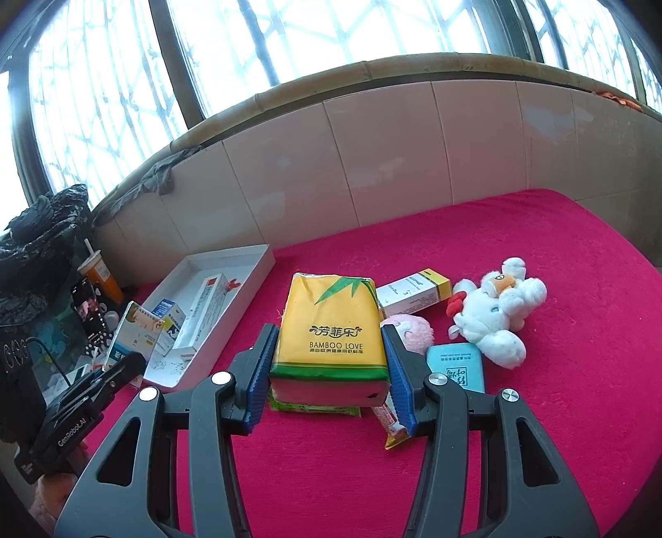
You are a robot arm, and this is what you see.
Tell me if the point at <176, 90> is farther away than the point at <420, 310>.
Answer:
Yes.
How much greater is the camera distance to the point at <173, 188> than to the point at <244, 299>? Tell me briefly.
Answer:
Estimated 81 mm.
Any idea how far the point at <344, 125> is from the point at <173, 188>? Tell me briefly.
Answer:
Roughly 373 mm.
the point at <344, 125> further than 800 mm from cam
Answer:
No.
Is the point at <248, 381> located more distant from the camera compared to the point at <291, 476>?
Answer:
No.
